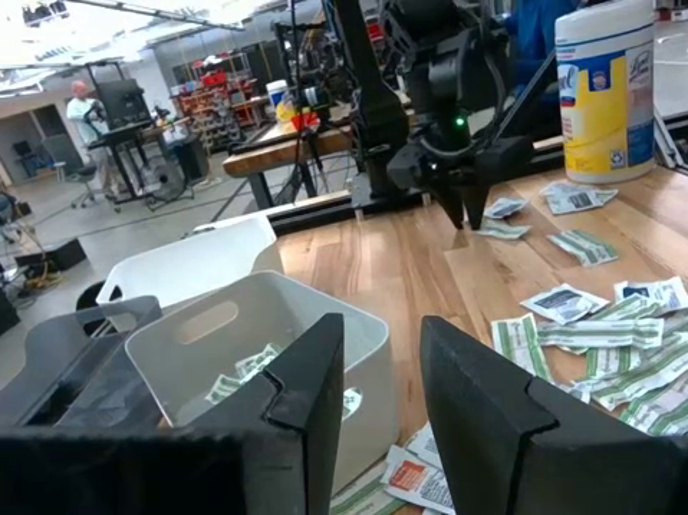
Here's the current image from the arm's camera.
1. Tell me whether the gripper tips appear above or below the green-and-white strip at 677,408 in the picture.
Above.
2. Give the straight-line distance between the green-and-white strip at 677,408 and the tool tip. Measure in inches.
9.5in.
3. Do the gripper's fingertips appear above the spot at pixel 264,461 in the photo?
Yes.
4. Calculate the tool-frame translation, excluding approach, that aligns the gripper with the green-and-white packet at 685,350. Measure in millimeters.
Right: 207mm; down: 98mm.
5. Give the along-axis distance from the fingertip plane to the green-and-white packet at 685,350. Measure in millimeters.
163mm.
